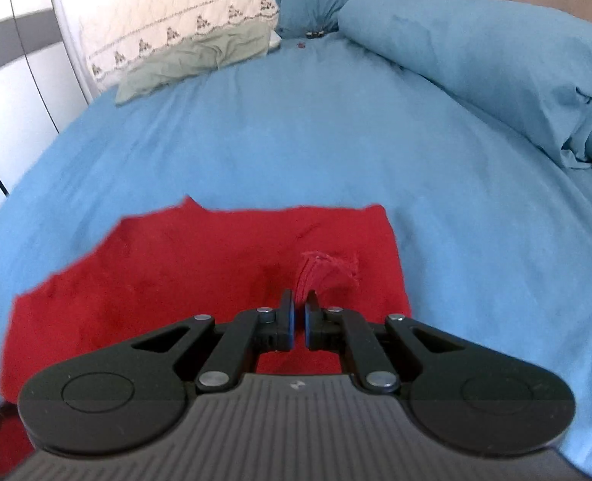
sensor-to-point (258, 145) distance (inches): 16
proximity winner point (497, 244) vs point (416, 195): point (497, 244)
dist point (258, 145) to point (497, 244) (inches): 13
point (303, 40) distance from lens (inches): 36
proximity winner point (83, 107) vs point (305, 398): point (305, 398)
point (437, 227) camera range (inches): 9
